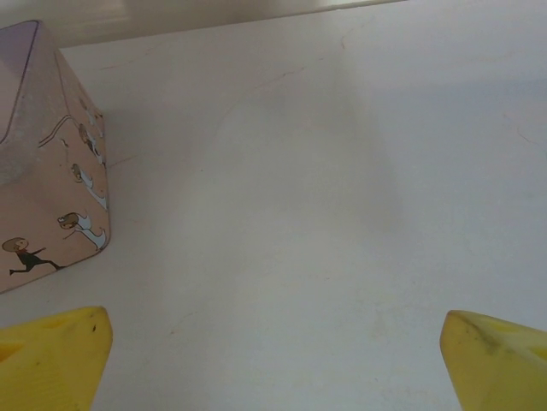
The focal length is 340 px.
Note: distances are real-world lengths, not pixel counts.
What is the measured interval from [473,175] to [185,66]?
29.0 cm

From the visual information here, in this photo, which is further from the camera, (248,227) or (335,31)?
(335,31)

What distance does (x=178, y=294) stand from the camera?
187 millimetres

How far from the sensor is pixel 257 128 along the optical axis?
0.267 m

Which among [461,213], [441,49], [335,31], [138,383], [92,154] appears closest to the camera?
[138,383]

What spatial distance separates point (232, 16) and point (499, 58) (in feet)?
0.967

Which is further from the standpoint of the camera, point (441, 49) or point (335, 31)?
point (335, 31)

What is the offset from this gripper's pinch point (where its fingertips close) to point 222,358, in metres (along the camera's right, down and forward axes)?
(-0.025, 0.040, 0.068)

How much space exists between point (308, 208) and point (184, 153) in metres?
0.114

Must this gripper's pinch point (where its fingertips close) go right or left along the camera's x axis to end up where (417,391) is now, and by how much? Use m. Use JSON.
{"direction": "right", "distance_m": 0.060}

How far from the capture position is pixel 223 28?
1.300 feet

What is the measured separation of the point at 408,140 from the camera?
0.231 metres

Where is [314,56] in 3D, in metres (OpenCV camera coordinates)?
(0.041, -0.143, 0.321)

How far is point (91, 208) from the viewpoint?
0.206 meters

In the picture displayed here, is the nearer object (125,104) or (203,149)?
(203,149)

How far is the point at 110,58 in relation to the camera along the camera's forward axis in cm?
39.9

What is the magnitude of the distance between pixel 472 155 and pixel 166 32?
39.6 centimetres

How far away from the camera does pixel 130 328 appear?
0.590ft

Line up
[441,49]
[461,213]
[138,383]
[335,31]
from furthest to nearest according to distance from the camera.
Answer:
1. [335,31]
2. [441,49]
3. [461,213]
4. [138,383]

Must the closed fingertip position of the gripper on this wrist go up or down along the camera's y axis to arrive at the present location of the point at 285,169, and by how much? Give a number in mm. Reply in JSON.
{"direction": "up", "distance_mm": 58}

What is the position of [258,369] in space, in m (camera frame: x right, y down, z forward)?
(-0.006, 0.077, 0.156)

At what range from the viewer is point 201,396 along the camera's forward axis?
153 mm

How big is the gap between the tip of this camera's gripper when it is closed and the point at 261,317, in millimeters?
82

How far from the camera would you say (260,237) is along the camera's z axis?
0.202 m

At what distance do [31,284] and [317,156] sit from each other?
0.668 feet

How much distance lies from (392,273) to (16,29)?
31.2cm

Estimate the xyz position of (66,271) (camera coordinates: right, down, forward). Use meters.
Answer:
(-0.130, 0.042, 0.210)
